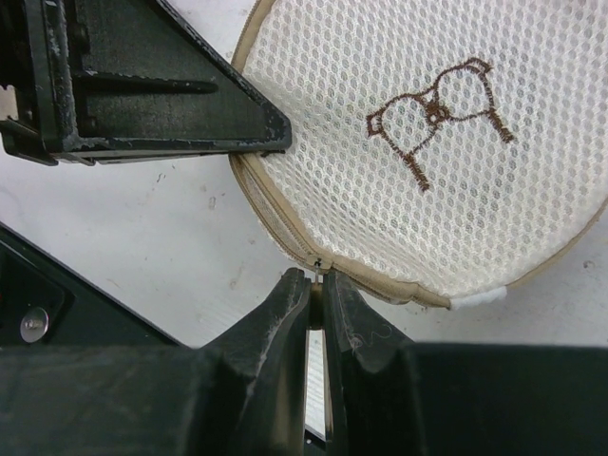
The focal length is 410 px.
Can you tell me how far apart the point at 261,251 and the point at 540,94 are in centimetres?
22.3

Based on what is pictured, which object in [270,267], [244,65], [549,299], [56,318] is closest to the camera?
[244,65]

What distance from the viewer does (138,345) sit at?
1.111ft

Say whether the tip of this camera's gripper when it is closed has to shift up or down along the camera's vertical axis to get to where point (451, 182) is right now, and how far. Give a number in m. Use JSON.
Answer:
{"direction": "up", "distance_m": 0.036}

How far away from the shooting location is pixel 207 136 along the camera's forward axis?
0.521 feet

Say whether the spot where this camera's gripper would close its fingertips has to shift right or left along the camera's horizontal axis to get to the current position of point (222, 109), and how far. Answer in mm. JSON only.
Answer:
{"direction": "left", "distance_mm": 36}

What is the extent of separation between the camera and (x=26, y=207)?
419 millimetres

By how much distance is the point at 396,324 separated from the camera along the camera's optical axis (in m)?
0.279

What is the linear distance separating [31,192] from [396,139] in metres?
0.403

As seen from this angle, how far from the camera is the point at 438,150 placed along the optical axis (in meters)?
0.159

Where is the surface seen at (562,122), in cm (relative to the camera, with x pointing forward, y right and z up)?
(14.9, 9.7, 4.0)

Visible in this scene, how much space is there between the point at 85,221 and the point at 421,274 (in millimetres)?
342

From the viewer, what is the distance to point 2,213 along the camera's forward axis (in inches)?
16.81

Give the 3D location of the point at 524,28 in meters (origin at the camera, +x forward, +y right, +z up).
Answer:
(0.152, 0.084, 0.076)

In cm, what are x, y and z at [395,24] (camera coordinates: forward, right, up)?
(16.4, 3.7, 8.2)

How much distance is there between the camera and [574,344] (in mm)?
241

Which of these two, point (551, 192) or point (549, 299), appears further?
point (549, 299)

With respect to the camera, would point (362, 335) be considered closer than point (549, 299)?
Yes

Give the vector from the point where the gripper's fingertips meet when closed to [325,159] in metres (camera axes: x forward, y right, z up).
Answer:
(0.018, 0.005, 0.046)

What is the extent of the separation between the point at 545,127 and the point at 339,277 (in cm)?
9.9

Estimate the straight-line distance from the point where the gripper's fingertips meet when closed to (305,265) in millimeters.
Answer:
6

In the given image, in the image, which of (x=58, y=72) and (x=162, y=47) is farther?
(x=162, y=47)

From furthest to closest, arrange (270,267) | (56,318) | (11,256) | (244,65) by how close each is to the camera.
(11,256)
(56,318)
(270,267)
(244,65)

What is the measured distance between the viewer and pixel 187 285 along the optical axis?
33.8cm

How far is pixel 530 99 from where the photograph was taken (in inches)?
6.00

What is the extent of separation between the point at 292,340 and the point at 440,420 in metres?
0.065

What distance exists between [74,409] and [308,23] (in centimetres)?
17.0
